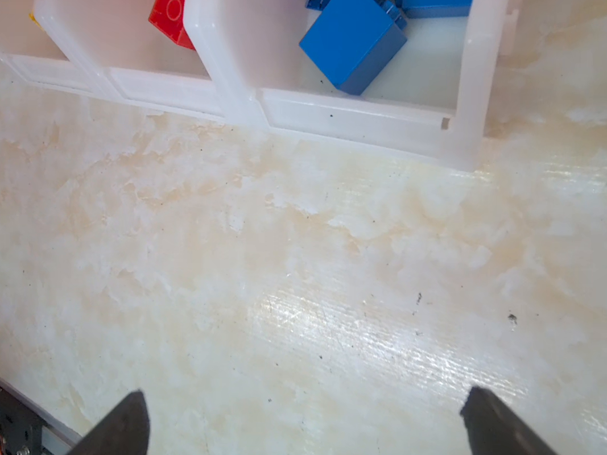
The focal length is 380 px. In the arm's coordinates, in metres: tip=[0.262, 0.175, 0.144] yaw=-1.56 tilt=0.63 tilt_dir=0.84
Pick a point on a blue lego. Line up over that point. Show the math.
Blue lego: pixel (352, 42)
Where the gripper would land: (417, 279)
Error right in the image ≈ -0.023 m
Error up in the image ≈ 0.113 m
Image right, in the arm's axes = (cos(yaw), sin(yaw)) = (cos(-1.56), sin(-1.56)) = (0.011, -1.000)
Image up, in the arm's axes = (-sin(yaw), cos(yaw)) = (1.000, 0.011)
Move = error right × image right + error up × image up = -0.023 × (0.011, -1.000) + 0.113 × (1.000, 0.011) = (0.113, 0.024) m
Target = tip + move = (0.262, 0.175) + (0.113, 0.024) = (0.375, 0.199) m
Length of the move = √(0.113² + 0.024²) = 0.116 m
Lined up to begin with (within 0.02 m)? 0.116 ≥ 0.02, so no
